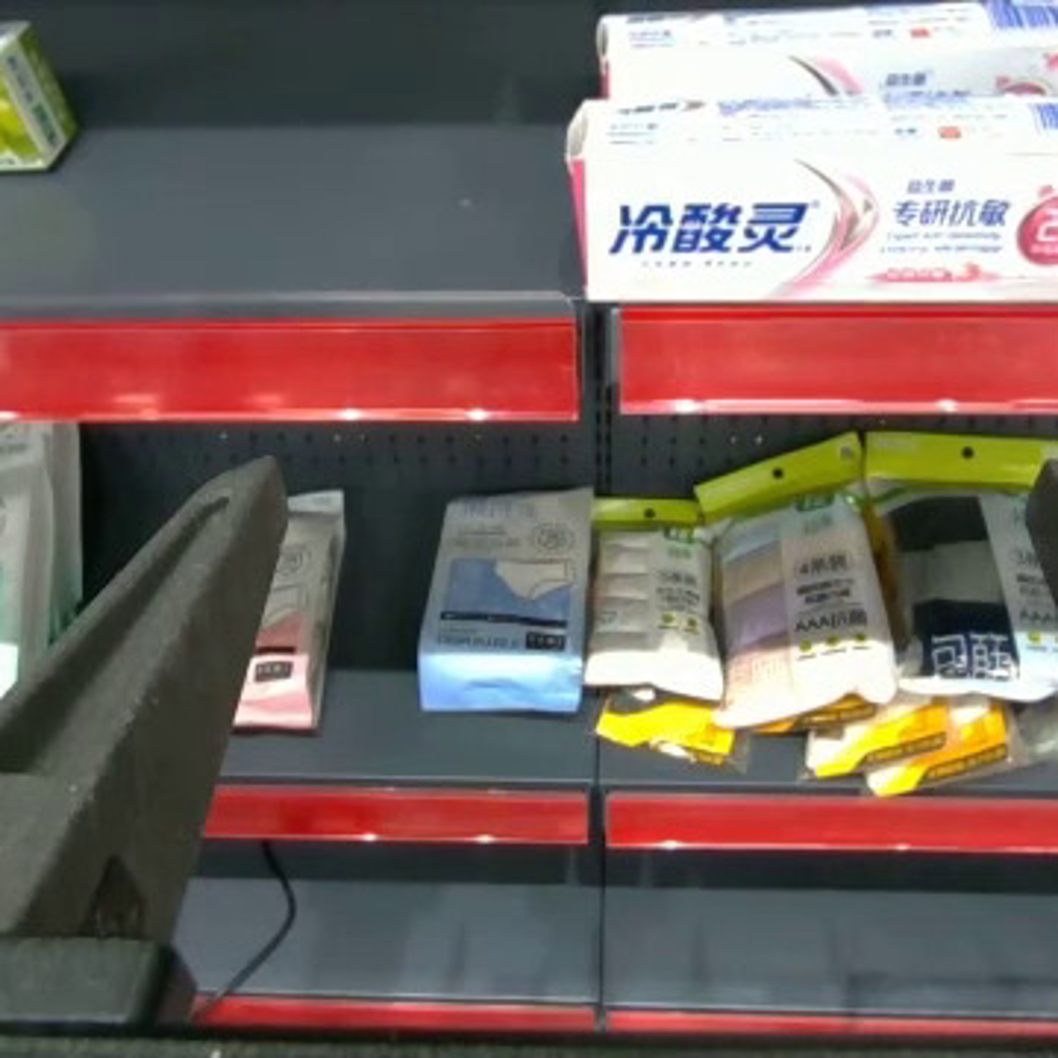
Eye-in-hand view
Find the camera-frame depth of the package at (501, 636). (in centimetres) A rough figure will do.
roughly 71 centimetres
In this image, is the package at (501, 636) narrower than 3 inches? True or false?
false
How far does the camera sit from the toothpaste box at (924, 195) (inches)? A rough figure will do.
roughly 13 inches
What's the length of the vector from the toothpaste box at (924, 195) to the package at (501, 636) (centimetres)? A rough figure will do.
roughly 47 centimetres
